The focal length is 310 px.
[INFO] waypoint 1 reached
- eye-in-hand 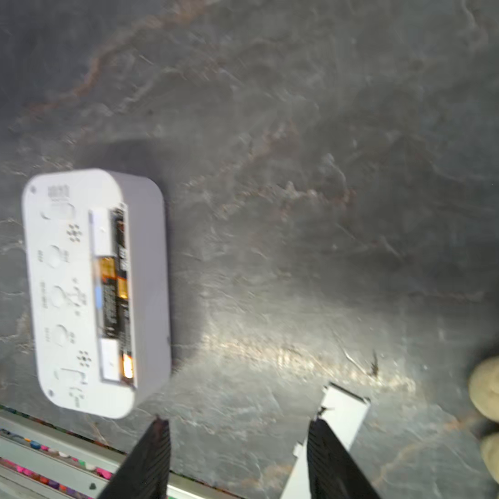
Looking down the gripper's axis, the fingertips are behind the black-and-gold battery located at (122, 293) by 8.4 cm.
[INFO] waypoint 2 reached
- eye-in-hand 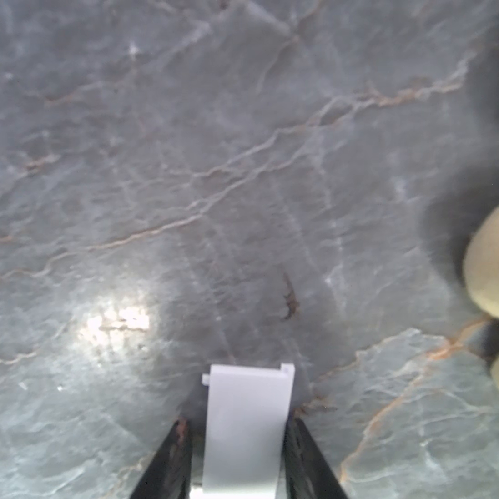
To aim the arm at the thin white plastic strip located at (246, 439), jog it 0.3 cm to the right and 0.1 cm up.
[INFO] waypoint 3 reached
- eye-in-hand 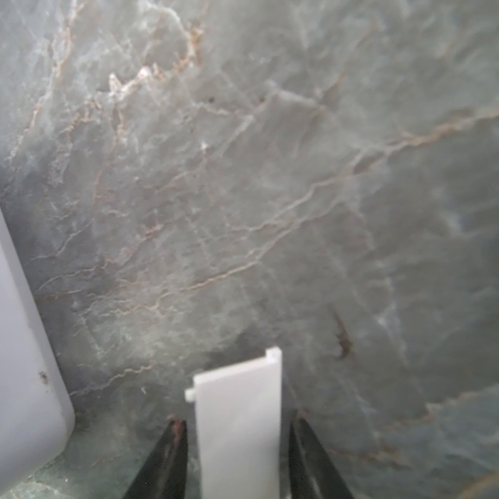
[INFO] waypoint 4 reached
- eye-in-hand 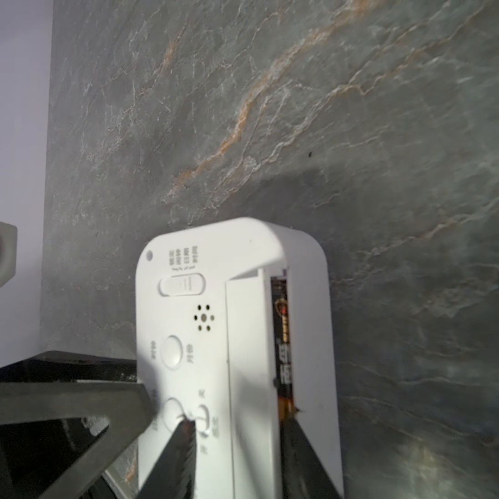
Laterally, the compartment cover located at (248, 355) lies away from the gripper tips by 0.3 cm to the right.
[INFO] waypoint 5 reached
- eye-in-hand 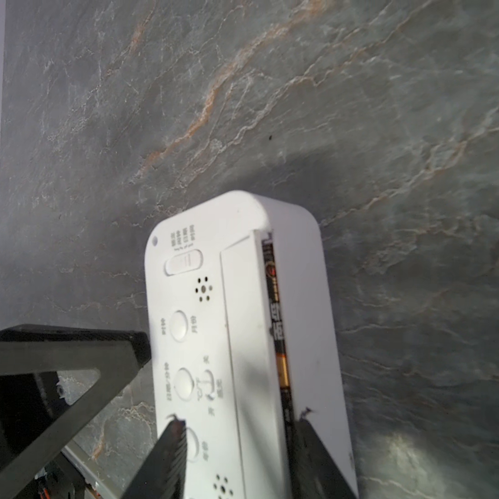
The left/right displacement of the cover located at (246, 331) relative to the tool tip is 0.3 cm to the right.
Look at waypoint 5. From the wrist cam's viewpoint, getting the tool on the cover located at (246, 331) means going up.
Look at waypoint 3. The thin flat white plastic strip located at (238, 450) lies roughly 0.4 cm from the fingertips.
